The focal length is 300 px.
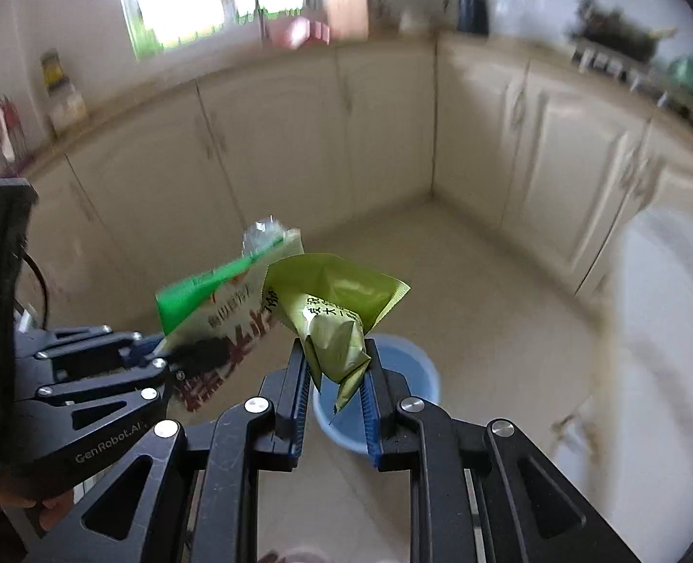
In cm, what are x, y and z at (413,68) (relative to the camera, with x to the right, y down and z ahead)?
(24.3, -73.2, 81.8)

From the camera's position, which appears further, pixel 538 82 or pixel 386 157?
pixel 386 157

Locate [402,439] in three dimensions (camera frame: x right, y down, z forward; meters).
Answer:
(0.016, 0.042, 0.071)

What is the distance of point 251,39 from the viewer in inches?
34.72

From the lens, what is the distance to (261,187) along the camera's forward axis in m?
0.865

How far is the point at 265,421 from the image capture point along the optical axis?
7.3 centimetres

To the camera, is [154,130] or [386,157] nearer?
[154,130]

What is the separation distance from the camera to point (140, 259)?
780mm

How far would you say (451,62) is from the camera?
30.23 inches

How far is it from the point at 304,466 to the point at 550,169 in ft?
3.456

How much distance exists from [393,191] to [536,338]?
2.541ft

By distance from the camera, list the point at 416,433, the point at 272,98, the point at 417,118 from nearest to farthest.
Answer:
the point at 416,433 < the point at 272,98 < the point at 417,118

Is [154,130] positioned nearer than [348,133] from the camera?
Yes

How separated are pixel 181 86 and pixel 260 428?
795 millimetres

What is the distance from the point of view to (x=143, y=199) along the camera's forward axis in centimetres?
67.1

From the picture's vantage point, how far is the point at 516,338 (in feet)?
2.632

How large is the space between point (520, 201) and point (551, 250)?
19.3 cm

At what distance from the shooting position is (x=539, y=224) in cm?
82.5

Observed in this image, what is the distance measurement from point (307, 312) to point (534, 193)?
0.960 metres

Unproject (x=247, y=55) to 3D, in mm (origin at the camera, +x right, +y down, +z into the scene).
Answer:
(-245, -578, 569)

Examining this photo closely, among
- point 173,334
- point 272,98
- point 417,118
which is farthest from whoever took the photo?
point 417,118

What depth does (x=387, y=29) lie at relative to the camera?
3.555 ft

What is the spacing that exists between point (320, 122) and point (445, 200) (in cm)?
66.8
